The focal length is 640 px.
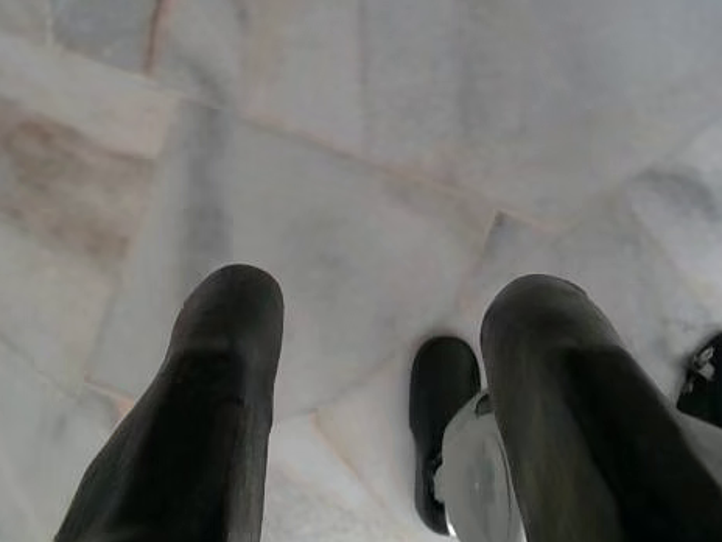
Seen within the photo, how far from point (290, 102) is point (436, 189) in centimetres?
17.2

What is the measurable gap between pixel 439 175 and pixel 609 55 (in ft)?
0.676

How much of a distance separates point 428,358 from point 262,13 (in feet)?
1.269

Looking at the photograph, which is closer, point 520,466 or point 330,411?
point 520,466

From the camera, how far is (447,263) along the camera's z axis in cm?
64.8

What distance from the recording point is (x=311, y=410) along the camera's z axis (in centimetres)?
65.0

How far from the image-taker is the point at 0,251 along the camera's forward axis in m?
0.650

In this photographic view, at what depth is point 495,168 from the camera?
2.118 feet

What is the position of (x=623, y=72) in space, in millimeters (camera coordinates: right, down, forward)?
(261, -198, 644)

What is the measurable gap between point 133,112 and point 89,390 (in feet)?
0.959

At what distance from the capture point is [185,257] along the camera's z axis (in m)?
0.649

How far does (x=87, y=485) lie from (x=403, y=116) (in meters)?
0.607

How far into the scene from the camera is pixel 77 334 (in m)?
0.652

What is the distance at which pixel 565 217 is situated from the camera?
648mm

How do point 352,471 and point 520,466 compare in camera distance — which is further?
point 352,471

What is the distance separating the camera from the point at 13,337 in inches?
25.66

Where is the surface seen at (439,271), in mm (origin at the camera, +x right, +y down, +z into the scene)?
(79, 1, 648)

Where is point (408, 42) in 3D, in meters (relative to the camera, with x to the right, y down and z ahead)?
(0.047, -0.229, 0.642)

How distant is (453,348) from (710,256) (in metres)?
0.276

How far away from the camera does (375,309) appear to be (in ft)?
2.129

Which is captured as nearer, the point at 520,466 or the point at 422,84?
the point at 520,466
